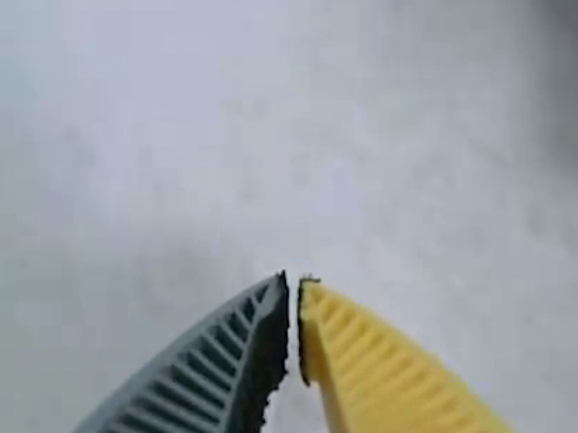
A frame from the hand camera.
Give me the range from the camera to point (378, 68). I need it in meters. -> 0.188 m.
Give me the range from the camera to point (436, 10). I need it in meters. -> 0.189 m.
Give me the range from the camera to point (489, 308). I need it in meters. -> 0.167 m.
